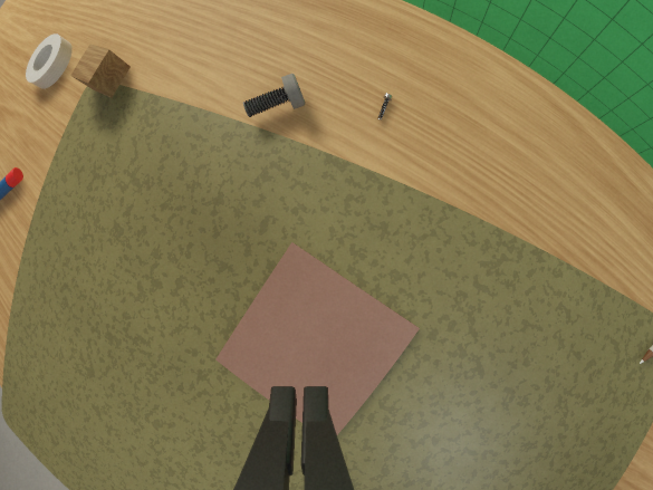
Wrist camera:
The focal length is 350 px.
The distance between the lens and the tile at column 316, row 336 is 20.4 cm.
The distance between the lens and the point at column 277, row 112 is 21.9 cm.
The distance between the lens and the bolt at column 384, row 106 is 20.6 cm.
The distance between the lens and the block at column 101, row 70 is 21.2 cm.
